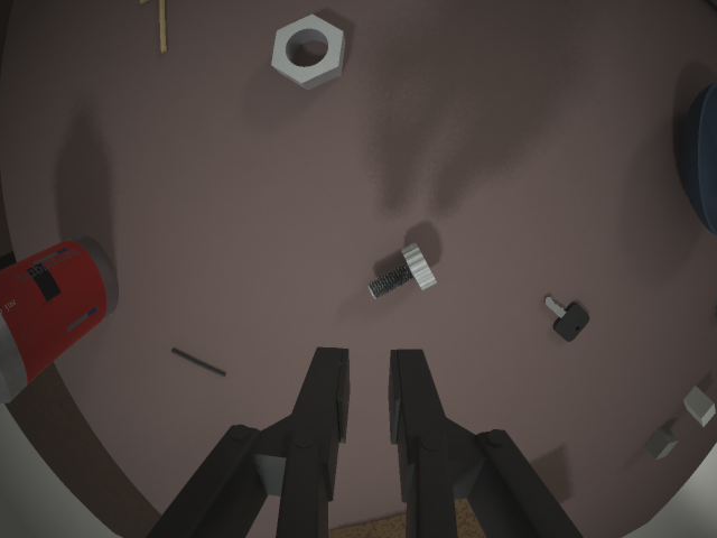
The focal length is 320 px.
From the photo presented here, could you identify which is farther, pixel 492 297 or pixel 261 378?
pixel 261 378

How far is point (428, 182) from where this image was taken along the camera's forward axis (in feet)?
0.521

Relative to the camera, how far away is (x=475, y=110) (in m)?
0.145

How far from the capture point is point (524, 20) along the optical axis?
12.3 cm

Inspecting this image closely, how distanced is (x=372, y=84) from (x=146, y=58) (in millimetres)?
142

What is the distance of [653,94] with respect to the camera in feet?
0.417

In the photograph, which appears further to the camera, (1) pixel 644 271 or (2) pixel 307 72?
(1) pixel 644 271

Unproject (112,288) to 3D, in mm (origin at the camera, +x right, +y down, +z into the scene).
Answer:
(-174, 14, 178)

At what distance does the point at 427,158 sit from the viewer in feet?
0.507

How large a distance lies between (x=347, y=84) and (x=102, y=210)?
17.9 cm

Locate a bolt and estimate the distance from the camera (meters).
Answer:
[404, 274], 0.160 meters

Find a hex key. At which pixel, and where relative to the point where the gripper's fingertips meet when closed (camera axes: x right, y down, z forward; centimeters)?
(161, 25), offset (-12.3, -17.8, 2.1)

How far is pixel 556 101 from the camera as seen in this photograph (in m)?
0.139

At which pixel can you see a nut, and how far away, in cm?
(298,38), 12.7 cm

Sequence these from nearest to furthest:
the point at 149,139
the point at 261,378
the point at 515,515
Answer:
1. the point at 515,515
2. the point at 149,139
3. the point at 261,378

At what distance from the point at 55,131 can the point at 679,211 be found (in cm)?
48.1

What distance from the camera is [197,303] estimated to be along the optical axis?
0.187m

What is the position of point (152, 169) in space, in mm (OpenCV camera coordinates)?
(-124, -59, 158)

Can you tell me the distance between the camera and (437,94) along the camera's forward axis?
14.3 cm

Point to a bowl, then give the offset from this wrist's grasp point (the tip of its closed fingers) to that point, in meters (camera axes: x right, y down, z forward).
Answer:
(713, 160), offset (0.289, -0.126, 0.029)

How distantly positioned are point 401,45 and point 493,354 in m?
0.195

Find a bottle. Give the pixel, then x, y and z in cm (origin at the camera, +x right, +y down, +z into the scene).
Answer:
(47, 322), at (-17.5, 2.9, 11.6)
